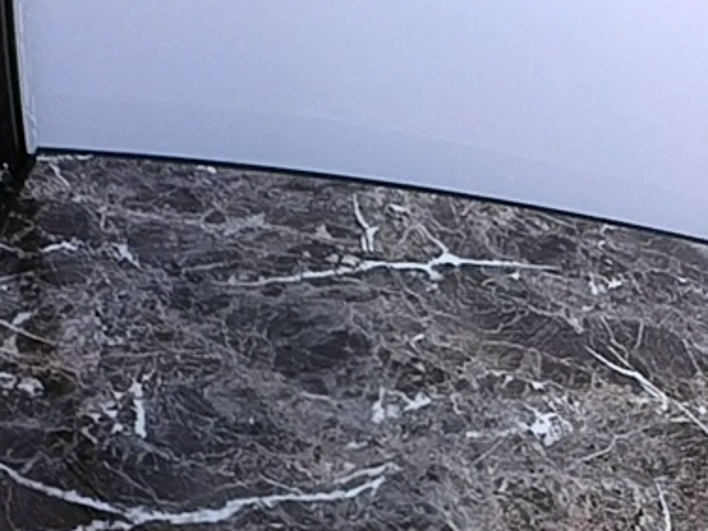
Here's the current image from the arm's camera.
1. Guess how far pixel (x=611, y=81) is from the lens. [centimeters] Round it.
55 cm
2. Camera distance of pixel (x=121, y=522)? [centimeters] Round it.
31 cm
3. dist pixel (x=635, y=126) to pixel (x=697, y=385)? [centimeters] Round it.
25 cm
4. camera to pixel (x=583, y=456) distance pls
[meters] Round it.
0.41 m
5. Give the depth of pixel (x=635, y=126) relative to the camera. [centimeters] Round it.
58 cm
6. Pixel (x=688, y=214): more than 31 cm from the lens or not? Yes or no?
yes
